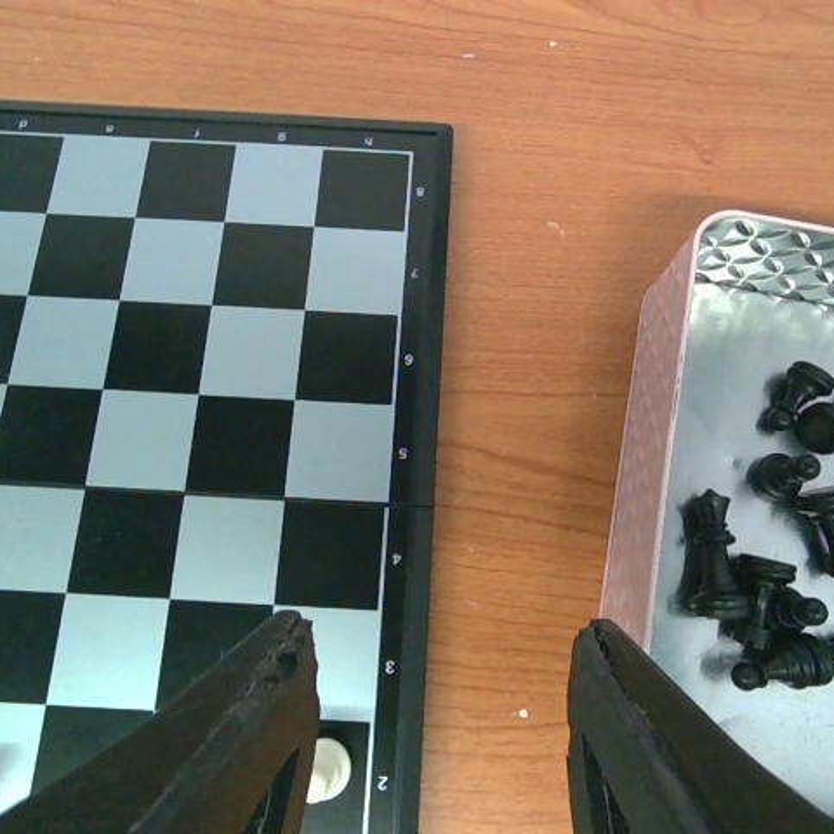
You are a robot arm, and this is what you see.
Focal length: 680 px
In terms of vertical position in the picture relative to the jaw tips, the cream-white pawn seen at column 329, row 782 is further down.
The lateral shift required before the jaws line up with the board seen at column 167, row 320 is 9.6 cm to the left.
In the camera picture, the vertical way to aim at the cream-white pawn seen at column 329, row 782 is down.
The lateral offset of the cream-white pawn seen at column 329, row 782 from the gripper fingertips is 3.4 cm to the left.
